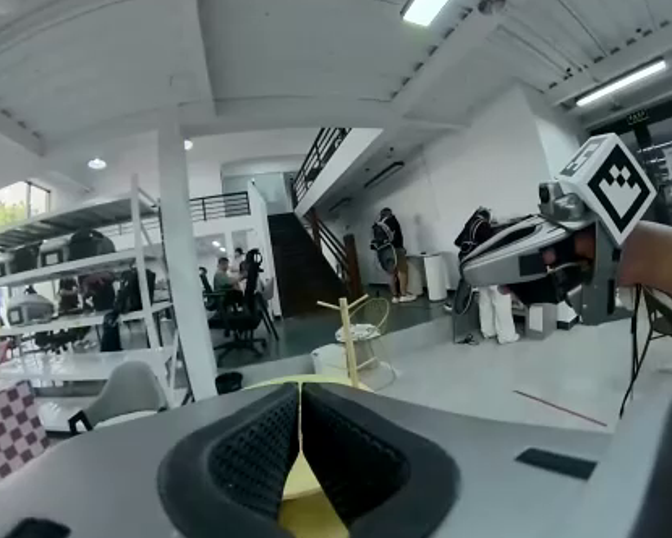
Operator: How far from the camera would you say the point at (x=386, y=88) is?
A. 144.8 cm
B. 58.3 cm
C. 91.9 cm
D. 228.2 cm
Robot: D.
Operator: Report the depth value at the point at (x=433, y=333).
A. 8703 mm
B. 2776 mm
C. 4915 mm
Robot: B.
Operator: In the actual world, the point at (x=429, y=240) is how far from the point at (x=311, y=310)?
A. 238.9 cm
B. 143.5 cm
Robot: A.
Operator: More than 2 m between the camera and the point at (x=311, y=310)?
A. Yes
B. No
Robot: A.
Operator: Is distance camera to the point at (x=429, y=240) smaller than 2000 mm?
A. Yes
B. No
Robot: B.
